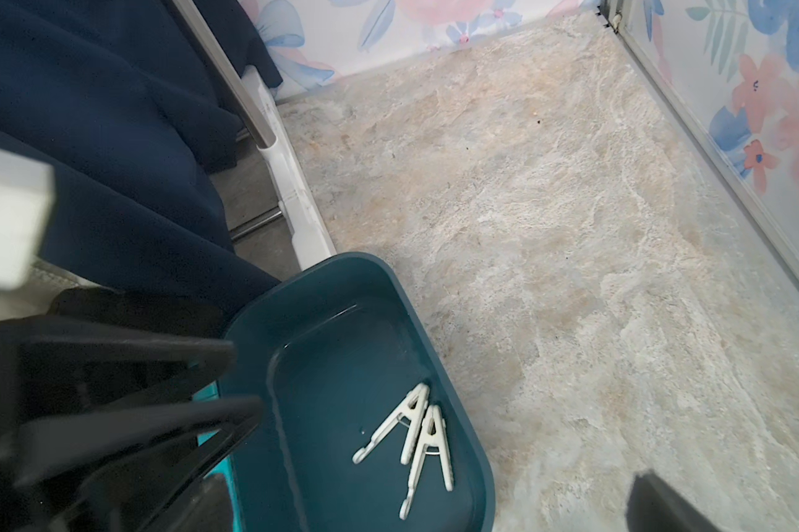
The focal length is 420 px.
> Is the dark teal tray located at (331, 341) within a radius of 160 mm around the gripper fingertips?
No
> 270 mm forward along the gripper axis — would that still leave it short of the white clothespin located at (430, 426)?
No
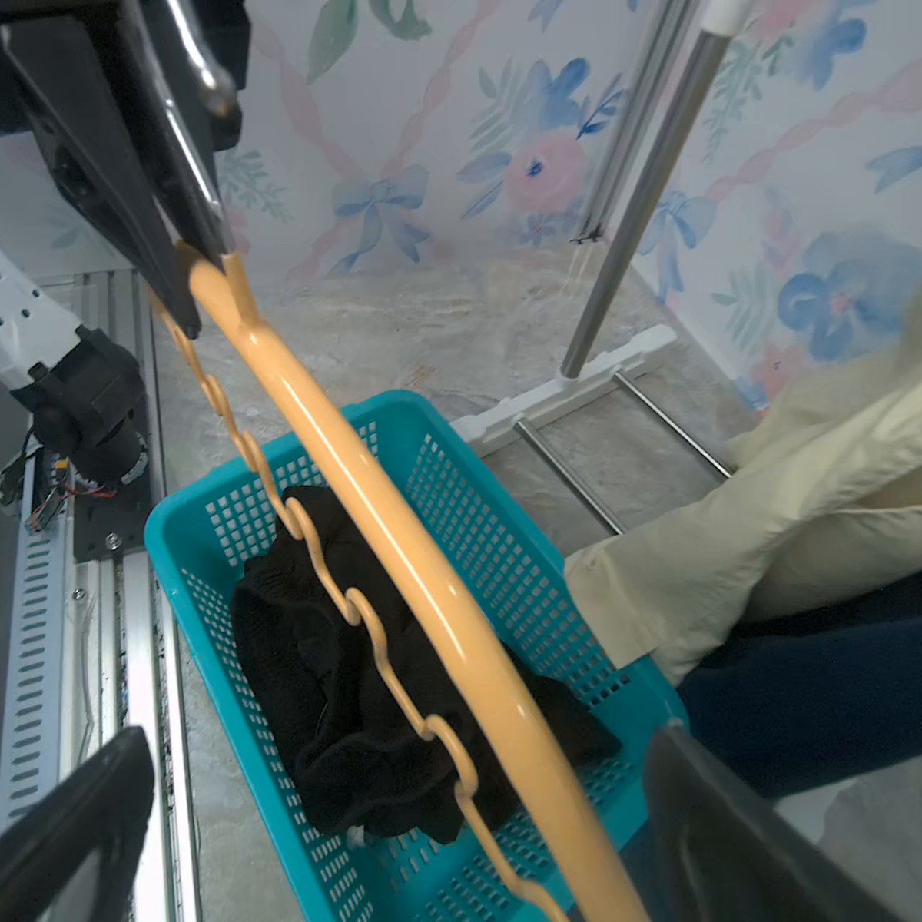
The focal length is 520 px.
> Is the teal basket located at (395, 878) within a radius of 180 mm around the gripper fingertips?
No
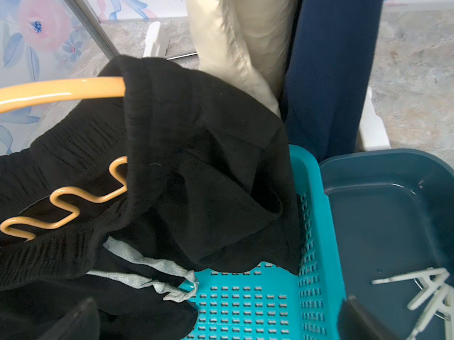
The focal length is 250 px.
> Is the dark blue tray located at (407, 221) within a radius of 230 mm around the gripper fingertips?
No
